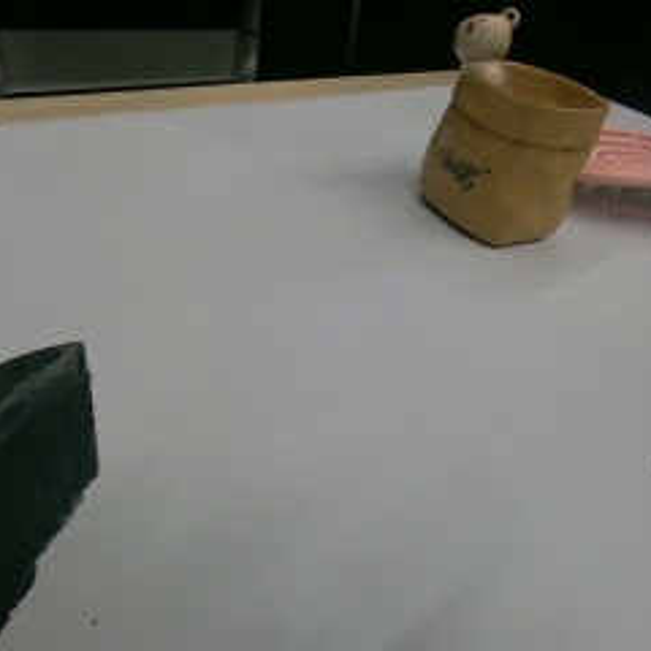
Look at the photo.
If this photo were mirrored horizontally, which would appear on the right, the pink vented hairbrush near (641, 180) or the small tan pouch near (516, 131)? the small tan pouch
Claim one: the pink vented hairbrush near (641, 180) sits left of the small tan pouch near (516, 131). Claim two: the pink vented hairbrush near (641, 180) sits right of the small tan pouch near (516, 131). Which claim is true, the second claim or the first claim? the second claim
